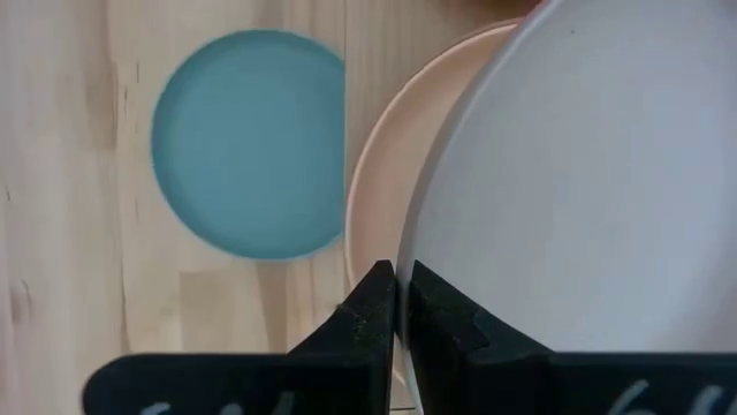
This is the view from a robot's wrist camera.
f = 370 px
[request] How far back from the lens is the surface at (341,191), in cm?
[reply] 33 centimeters
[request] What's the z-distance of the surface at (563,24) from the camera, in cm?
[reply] 11 centimeters
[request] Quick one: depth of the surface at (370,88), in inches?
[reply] 13 inches
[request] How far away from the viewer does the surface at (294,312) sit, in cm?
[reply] 34 centimeters
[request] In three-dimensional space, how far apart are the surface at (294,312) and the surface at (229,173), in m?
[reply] 0.14 meters
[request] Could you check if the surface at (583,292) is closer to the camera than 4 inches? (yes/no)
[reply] no
